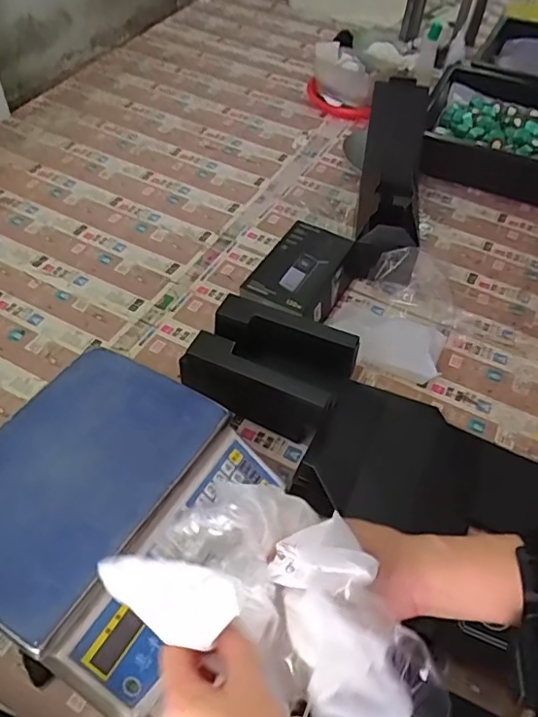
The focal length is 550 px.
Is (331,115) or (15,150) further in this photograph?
(331,115)

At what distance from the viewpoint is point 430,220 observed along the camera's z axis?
1.02m

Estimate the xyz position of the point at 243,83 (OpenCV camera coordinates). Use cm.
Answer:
(-6.4, -69.0, 137.0)

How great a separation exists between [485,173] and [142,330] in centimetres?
71.7

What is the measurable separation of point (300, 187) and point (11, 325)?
23.67 inches

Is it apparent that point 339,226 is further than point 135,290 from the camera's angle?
Yes

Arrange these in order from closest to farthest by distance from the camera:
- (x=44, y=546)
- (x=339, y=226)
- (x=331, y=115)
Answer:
(x=44, y=546) < (x=339, y=226) < (x=331, y=115)

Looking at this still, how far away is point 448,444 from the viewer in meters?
0.65

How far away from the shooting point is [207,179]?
109.7cm

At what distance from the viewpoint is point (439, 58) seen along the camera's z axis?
1422 millimetres

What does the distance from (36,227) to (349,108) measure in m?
0.73

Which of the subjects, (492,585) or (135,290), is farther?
(135,290)

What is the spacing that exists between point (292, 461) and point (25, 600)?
1.087 feet

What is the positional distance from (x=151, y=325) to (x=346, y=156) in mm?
594

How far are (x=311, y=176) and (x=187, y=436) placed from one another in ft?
2.43

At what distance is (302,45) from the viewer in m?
1.51

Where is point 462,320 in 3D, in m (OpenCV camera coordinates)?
(0.299, -0.059, 0.845)

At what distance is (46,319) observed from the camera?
0.82 metres

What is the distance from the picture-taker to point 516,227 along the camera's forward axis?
102.5 cm

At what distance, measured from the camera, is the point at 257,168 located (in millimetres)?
1117

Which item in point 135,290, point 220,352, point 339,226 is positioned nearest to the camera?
point 220,352

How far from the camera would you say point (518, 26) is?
1348mm

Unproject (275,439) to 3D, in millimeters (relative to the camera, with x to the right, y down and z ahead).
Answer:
(8, 104, 702)
